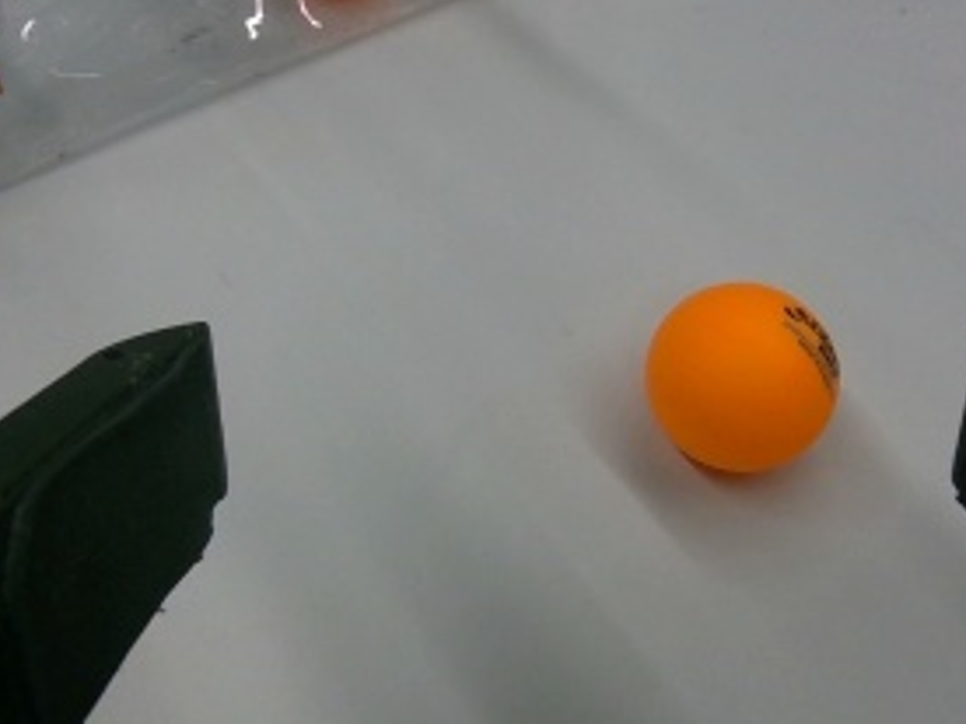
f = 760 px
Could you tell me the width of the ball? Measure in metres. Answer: 0.04 meters.
